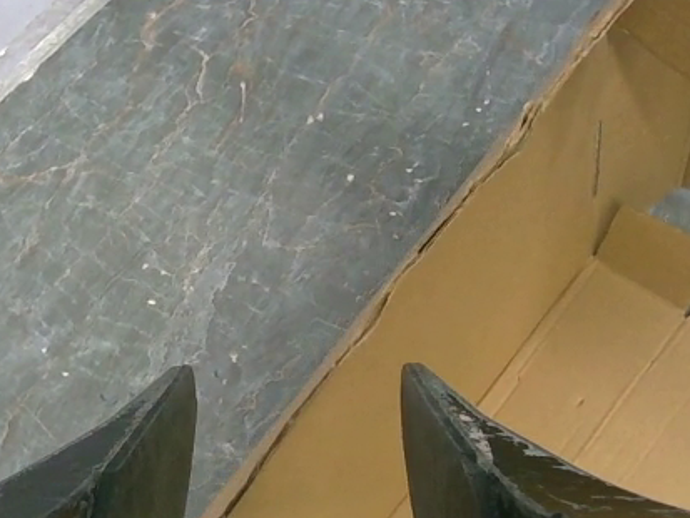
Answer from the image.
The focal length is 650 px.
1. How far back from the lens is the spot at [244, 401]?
38.4cm
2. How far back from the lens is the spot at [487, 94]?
43.6cm
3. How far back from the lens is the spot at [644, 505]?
7.3cm
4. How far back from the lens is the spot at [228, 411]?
38.3cm
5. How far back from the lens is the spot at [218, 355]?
39.7cm
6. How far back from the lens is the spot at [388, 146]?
43.3cm
